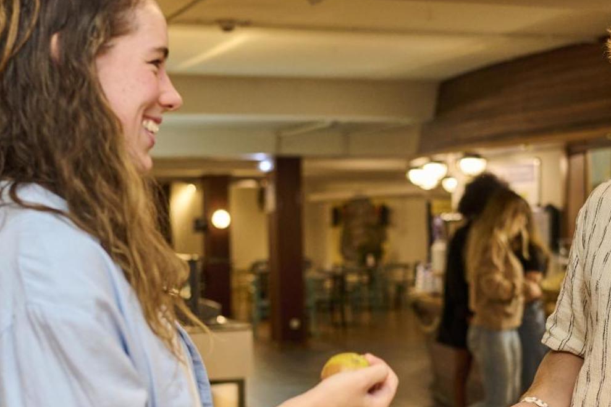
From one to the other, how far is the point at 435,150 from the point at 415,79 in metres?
0.92

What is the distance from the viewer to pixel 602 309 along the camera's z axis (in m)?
2.26

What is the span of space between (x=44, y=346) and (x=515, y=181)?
1234cm

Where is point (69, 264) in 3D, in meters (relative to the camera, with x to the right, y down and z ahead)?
(-0.27, 0.07, 1.35)

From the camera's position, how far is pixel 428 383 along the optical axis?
1183 centimetres

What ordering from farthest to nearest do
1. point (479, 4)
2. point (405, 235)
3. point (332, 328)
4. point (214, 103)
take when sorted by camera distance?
point (405, 235), point (332, 328), point (214, 103), point (479, 4)

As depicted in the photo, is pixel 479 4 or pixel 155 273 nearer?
pixel 155 273

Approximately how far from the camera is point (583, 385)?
2280mm

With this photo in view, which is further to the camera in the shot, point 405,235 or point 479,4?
point 405,235

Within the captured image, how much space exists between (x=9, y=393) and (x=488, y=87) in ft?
37.3

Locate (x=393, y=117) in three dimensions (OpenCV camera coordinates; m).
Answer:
(1.07, -1.03, 13.80)

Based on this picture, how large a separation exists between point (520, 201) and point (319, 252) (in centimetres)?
2489

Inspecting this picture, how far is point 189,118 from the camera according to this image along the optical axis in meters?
14.6

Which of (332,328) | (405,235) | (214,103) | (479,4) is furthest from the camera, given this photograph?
(405,235)

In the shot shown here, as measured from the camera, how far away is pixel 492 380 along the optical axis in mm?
6964

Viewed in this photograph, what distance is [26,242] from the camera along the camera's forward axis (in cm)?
135

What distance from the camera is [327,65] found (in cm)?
1216

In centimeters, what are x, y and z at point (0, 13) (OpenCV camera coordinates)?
(-38, -24, 149)

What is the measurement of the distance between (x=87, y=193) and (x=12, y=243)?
0.12 metres

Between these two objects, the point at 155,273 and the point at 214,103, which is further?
the point at 214,103

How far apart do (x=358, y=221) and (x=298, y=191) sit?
13.9 metres

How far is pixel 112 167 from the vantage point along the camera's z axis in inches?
57.4

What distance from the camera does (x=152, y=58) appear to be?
1.53 meters
